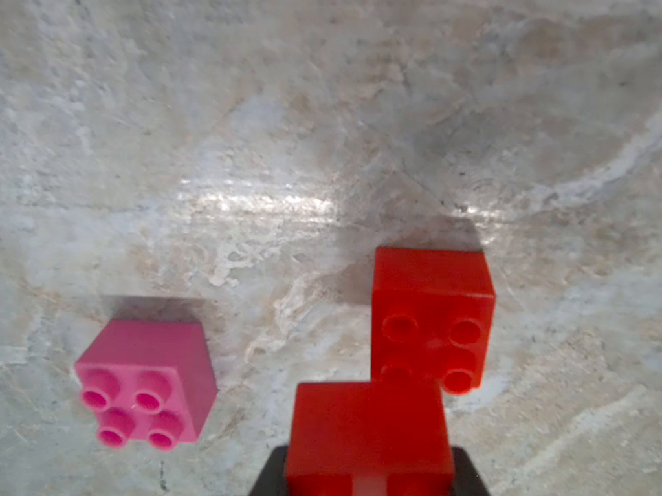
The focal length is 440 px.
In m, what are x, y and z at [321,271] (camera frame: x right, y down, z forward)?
(-0.002, 0.006, 0.133)

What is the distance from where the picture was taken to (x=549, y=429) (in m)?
0.152

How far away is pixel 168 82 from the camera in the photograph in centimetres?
11.2

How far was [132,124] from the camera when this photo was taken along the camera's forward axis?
0.391ft

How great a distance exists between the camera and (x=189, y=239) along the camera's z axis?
0.442 ft

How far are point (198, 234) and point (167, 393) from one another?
45mm

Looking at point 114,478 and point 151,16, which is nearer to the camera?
point 151,16

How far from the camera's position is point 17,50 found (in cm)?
11.4

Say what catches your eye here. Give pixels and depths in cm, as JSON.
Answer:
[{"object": "red square brick", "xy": [368, 424], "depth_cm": 9.0}, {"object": "table", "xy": [257, 35], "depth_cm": 10.3}]

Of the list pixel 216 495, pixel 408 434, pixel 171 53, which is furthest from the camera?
pixel 216 495

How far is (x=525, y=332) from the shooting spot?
0.133 metres

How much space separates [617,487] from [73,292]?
20.7 cm

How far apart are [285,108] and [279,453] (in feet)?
0.243

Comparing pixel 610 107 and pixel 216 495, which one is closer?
pixel 610 107

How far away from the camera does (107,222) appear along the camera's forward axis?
136 millimetres

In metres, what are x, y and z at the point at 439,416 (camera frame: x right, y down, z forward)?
(0.023, 0.032, 0.089)

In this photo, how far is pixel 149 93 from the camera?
11.4cm

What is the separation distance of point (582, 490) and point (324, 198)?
150 millimetres
